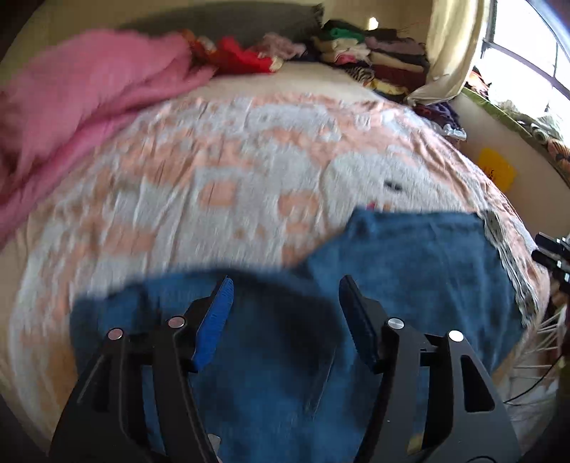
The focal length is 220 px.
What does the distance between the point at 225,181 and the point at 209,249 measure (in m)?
0.101

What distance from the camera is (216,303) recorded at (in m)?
0.090

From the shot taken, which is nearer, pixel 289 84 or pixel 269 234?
pixel 269 234

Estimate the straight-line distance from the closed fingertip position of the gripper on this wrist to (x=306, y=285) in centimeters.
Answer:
2.9

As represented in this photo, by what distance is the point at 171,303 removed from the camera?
13.2cm

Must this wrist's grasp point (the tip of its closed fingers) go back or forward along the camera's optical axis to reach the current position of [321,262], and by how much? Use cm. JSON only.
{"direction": "forward", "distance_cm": 4.6}

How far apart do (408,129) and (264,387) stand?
63.2cm

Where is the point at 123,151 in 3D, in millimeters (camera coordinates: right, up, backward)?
(-288, 136, -298)

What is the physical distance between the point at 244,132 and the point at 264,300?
300mm

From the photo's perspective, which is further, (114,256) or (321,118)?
(321,118)

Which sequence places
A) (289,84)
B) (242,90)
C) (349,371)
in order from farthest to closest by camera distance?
(289,84), (242,90), (349,371)

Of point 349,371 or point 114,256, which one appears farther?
point 114,256

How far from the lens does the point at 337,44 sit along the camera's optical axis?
1.178m

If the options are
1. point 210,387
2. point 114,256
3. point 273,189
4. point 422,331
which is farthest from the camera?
point 273,189

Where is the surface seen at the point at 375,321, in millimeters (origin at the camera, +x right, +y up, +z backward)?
(36, -36, -75)

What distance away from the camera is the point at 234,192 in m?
0.252

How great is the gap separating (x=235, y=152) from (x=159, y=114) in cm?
30.1

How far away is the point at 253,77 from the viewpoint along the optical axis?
30.63 inches

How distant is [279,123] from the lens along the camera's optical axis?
1.296 feet

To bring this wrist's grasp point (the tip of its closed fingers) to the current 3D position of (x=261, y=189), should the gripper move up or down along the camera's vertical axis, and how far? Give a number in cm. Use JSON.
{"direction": "up", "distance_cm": 8.0}

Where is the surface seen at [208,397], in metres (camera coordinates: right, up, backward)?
(-0.048, -0.108, -0.102)

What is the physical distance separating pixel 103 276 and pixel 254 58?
992 mm

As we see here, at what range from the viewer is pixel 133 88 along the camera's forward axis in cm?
38.0

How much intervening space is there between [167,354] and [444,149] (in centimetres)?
63.7

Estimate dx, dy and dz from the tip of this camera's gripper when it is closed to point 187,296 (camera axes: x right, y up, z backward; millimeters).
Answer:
(-68, -15, -10)

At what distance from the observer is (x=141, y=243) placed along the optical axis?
0.195 meters

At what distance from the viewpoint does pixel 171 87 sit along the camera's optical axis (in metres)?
0.517
